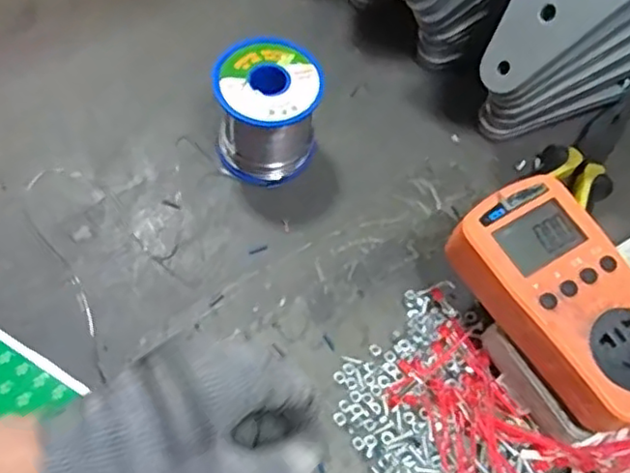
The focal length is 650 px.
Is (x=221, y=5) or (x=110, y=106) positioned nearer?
(x=110, y=106)

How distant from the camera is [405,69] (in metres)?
0.501

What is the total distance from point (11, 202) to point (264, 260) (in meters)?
0.168

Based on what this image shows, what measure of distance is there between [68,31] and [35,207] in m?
0.149

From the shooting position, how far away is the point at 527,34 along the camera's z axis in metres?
0.398

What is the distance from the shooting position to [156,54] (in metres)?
0.485

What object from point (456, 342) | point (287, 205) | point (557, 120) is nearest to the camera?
point (456, 342)

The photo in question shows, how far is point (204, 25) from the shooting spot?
1.646 ft

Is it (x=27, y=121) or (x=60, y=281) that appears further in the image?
(x=27, y=121)

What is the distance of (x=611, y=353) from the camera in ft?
1.052

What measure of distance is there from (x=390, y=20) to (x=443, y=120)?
3.42 inches

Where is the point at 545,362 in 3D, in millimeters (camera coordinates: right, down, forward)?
(115, 63, 330)

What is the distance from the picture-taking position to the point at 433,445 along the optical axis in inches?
13.98

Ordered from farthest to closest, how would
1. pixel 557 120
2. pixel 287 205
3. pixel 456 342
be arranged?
pixel 557 120 > pixel 287 205 > pixel 456 342

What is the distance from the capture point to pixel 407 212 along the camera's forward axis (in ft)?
1.430

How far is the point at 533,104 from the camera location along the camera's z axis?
0.443 m

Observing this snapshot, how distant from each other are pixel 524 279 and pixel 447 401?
84 mm

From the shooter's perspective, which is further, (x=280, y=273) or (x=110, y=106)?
(x=110, y=106)

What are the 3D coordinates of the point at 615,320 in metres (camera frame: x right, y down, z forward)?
(0.148, 0.042, 0.328)

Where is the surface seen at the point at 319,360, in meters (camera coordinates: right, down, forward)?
(0.002, 0.073, 0.381)

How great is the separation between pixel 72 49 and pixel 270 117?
0.186 m

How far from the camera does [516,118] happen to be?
17.81 inches

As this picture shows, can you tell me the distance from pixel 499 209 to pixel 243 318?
0.158 meters
